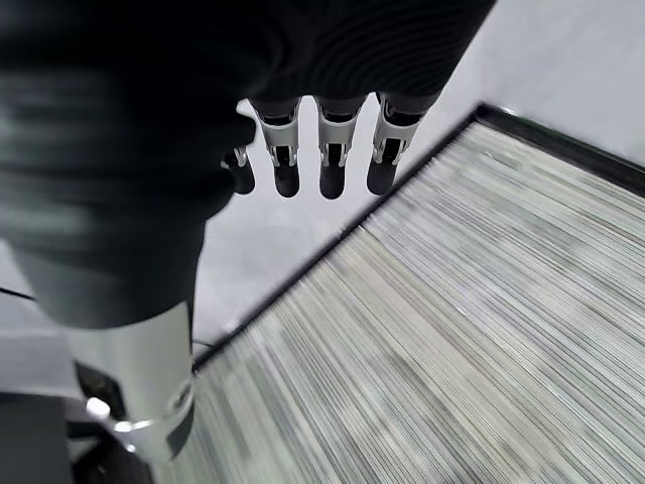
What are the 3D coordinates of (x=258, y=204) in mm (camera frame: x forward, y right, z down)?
(605, -86, -97)

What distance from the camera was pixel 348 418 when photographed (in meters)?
0.638

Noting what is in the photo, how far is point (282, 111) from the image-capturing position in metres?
0.127

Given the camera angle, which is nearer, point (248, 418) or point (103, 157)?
point (103, 157)

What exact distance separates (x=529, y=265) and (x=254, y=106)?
0.698 m

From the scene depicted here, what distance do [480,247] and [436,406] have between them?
34.1 cm

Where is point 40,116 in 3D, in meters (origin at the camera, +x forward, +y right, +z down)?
(0.046, -0.037, -0.020)

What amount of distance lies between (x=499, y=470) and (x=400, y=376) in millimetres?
203

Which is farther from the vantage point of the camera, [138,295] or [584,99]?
[584,99]

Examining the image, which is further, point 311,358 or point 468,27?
point 311,358

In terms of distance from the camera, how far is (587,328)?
556 mm

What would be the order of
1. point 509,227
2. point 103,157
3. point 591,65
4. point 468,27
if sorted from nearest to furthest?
point 103,157, point 468,27, point 591,65, point 509,227

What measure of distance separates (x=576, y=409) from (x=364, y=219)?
0.539 m

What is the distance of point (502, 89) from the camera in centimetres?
73.0

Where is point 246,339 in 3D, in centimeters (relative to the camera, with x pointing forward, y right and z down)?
(81.3, -14.5, 21.2)

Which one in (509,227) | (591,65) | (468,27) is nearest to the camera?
(468,27)

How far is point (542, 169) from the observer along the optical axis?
0.722 meters

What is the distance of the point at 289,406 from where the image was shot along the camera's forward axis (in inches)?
27.28

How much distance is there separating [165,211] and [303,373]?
70.8 centimetres

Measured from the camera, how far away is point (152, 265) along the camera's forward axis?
0.065 meters

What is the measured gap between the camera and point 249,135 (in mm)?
72

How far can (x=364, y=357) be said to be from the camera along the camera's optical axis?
680 mm

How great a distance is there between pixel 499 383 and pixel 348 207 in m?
0.455
